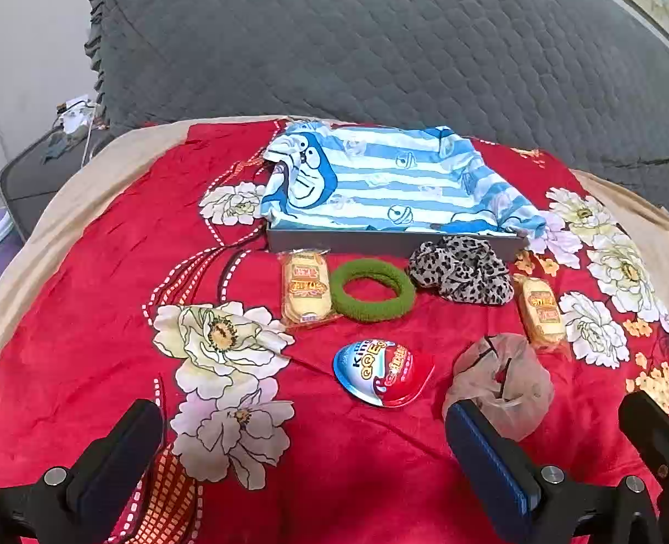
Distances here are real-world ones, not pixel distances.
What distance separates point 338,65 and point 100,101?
0.60 meters

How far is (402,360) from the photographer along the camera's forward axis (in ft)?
0.78

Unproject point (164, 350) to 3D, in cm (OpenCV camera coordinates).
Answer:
(-14.6, 6.5, 26.0)

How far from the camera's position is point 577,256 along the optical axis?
0.39 meters

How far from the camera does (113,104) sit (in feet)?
2.11

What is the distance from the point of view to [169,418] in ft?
0.72

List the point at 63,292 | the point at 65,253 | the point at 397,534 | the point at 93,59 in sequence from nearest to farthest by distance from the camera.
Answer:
1. the point at 397,534
2. the point at 63,292
3. the point at 65,253
4. the point at 93,59

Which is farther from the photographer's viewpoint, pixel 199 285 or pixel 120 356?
pixel 199 285

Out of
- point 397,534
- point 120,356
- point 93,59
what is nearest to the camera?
point 397,534

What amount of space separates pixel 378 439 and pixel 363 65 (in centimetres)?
71.2

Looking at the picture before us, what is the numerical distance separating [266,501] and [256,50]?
77.9 cm

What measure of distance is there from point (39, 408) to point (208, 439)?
6.29 inches

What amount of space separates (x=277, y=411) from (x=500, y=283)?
246 mm

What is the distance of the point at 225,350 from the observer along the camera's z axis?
0.27m

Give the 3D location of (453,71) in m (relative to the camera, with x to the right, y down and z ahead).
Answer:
(0.277, -0.460, 0.642)

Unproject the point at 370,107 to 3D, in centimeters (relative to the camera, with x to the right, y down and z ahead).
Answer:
(8.6, -37.1, 70.0)

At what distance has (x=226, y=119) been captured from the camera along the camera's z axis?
2.202 ft

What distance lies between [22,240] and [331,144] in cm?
104.2

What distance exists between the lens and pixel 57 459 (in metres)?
0.16

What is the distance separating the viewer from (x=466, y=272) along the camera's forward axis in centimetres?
31.4

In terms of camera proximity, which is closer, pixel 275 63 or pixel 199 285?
pixel 199 285

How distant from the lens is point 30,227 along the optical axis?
2.414ft

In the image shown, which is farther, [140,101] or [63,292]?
[140,101]
